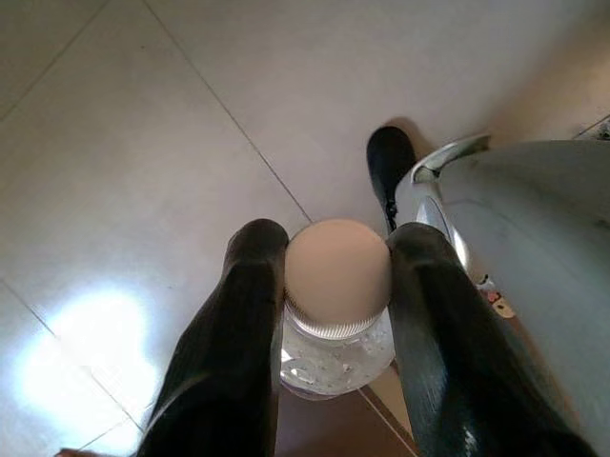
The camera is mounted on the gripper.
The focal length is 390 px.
<question>If I'm looking through this camera, how far away is point column 93, row 290 in inches? A rough figure will do. Say it as you would aloud.</question>
<answer>twenty-seven inches</answer>
<question>How far into the scene is point column 22, row 368, counting from the camera in inches? A rough figure will do. Say it as you would aloud.</question>
<answer>thirty inches</answer>
<question>Which is farther out, point column 53, row 332 or point column 398, row 90?</question>
<answer>point column 53, row 332</answer>
<question>Which sits in front relative to the camera, point column 253, row 276 or point column 175, row 94?</question>
<answer>point column 253, row 276</answer>
<question>How far away does point column 211, row 160 sit from the point where this was shot in inches? A rough figure will do. Say it as you would aloud.</question>
<answer>twenty-four inches</answer>
